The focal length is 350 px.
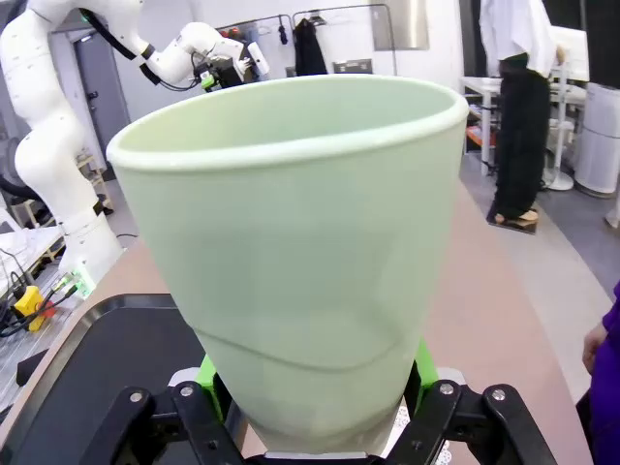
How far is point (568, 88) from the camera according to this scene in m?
2.164

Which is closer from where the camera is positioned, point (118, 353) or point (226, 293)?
point (226, 293)

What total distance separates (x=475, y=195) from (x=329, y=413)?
2528mm

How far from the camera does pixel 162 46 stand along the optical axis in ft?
10.740

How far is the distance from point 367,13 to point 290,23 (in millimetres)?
821

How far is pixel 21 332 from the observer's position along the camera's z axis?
1.988 ft

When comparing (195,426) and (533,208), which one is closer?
(195,426)

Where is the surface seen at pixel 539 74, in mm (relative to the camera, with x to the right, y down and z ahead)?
(1137, -853, 1391)

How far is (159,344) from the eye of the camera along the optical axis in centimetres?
35.0

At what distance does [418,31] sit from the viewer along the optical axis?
3191 millimetres

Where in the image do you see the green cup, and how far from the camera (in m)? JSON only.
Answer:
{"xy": [301, 251], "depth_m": 0.057}

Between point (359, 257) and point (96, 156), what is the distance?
5.088m

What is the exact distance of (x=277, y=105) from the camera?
0.364 feet

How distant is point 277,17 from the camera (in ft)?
10.333

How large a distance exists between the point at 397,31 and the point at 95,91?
3.715m

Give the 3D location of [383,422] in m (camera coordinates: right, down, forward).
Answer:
(0.023, 0.062, 0.109)

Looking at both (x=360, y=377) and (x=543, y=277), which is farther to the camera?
(x=543, y=277)

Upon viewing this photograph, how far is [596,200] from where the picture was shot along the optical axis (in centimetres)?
207.5
